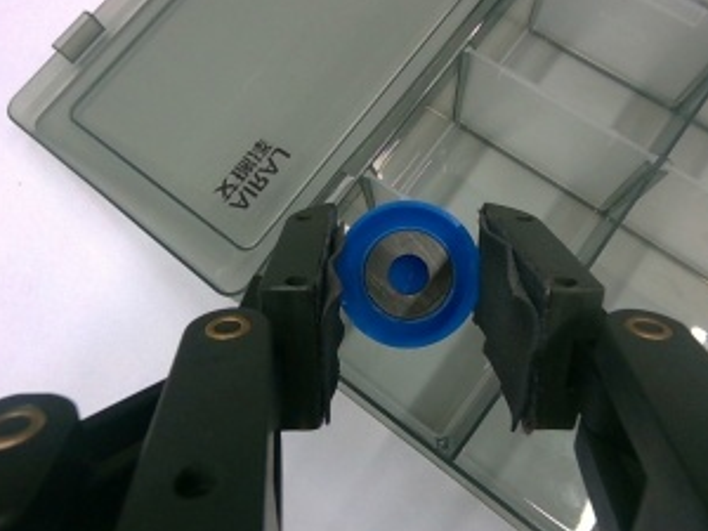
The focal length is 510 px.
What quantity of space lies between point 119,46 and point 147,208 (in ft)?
0.250

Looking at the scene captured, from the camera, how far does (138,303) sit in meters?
0.187

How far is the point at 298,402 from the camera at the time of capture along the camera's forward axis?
0.080 m

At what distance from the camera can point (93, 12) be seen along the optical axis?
0.706 feet

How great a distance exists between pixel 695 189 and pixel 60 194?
0.216 m

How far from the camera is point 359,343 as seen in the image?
17.2 cm

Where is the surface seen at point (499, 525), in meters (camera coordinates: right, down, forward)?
(0.045, 0.080, 0.154)

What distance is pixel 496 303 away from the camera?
0.295 feet

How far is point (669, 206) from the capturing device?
14.6 cm

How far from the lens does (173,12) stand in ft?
0.702

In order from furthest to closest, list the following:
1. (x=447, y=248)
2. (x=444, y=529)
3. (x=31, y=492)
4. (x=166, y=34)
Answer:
(x=166, y=34)
(x=444, y=529)
(x=447, y=248)
(x=31, y=492)

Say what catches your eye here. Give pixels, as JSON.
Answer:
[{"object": "blue ring", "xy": [411, 270]}]

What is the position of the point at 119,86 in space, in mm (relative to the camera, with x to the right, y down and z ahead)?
(-93, -71, 207)

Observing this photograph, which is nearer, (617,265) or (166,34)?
(617,265)

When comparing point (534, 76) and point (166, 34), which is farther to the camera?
point (166, 34)

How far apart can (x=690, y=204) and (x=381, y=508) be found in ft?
0.422

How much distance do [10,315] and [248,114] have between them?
0.374 feet

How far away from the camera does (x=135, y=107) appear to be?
7.99 inches
